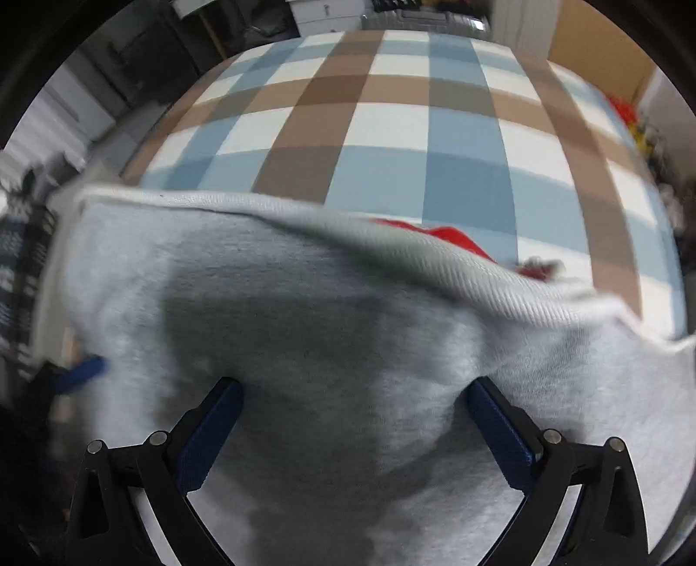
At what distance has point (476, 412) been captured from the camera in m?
0.096

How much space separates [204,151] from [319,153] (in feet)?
0.430

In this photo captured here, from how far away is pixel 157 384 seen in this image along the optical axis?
0.124 meters

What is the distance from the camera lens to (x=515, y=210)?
14.2 centimetres

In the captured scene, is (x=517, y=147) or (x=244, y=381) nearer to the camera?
(x=244, y=381)

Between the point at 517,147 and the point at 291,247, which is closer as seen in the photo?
the point at 291,247

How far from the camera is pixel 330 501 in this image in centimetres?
10.1

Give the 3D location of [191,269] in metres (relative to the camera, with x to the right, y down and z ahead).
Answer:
(-0.094, -0.018, 0.132)

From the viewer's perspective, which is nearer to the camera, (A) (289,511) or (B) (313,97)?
(A) (289,511)

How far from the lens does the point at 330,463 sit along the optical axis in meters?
0.105

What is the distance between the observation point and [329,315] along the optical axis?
4.55 inches

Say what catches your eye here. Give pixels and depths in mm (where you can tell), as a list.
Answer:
- ribbed hem [435, 261]
- checked cover [392, 131]: 172 mm
- grey cloth [305, 331]: 116 mm

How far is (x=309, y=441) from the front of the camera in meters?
0.108

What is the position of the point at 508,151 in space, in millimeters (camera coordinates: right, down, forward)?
(113, -112, 154)

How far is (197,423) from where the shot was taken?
7.4 cm

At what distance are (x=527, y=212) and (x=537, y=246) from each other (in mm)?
24

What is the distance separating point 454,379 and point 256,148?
22.0cm

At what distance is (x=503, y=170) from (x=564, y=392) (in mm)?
145
